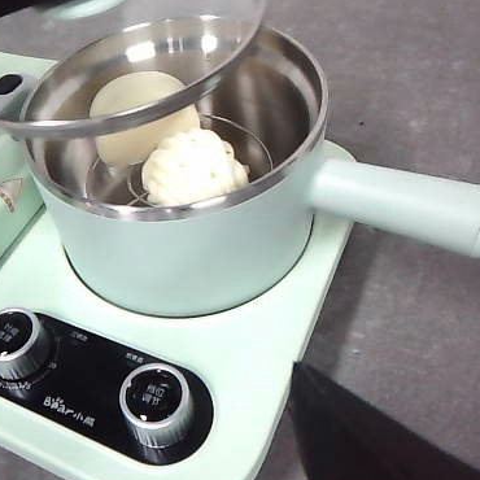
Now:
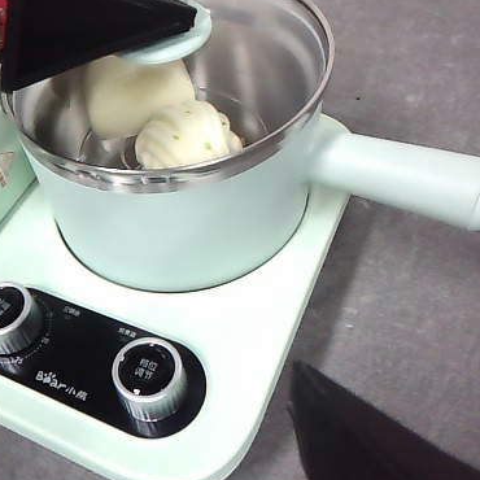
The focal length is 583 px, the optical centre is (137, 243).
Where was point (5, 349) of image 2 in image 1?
[13, 374]
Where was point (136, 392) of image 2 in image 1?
[143, 418]
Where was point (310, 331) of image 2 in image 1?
[317, 356]
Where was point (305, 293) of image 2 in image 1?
[311, 319]
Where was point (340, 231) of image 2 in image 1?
[346, 255]
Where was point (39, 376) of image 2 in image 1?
[47, 402]
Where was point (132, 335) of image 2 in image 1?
[140, 360]
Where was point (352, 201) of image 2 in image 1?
[356, 227]
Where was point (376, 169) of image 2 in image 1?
[380, 196]
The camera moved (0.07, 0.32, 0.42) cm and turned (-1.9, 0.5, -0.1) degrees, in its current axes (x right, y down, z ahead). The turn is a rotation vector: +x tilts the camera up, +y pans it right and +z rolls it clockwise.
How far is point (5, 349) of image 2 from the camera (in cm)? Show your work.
Match in image 1: (13, 374)
Lens distortion: small
Without the rotation = (13, 374) rotated by (1.9, -0.5, 0.1) degrees = (8, 354)
Disparity in y = 354 − 349 = 5 px, too small to triangulate
Depth ≈ 29.7 cm
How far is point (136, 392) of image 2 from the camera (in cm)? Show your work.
Match in image 1: (143, 418)
Lens distortion: small
Without the rotation = (143, 418) rotated by (1.9, -0.5, 0.1) degrees = (138, 397)
Disparity in y = 397 − 392 = 5 px, too small to triangulate
Depth ≈ 26.1 cm
